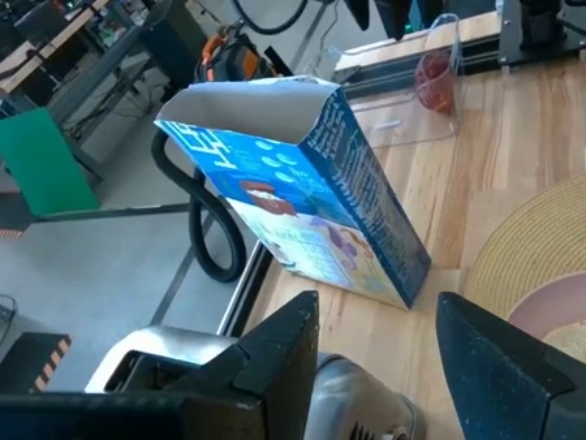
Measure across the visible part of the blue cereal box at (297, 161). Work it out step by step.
Physical span ~ 29.3 cm
Endpoints: (227, 82), (415, 293)
Apparent span = sqrt((415 - 227)**2 + (293 - 82)**2) = 283 px
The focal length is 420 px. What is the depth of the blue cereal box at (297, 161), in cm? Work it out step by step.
Distance = focal length * physical span / apparent span = 420 * 29.3 / 283 = 43.5 cm
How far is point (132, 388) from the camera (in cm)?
34.7
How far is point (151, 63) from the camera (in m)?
3.801
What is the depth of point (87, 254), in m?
2.779
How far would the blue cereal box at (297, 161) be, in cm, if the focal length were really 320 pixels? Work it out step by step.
Distance = focal length * physical span / apparent span = 320 * 29.3 / 283 = 33.1 cm
